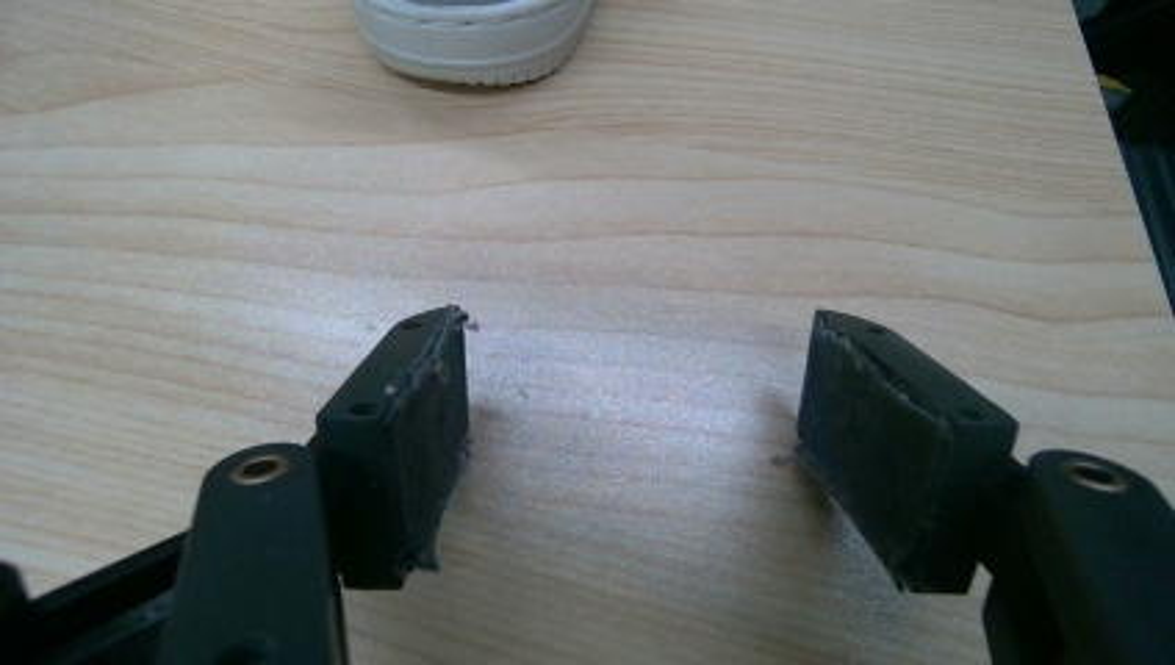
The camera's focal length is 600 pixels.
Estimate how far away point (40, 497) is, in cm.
10.1
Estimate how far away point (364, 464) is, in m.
0.063
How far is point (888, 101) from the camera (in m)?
0.150
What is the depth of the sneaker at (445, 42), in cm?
14.3
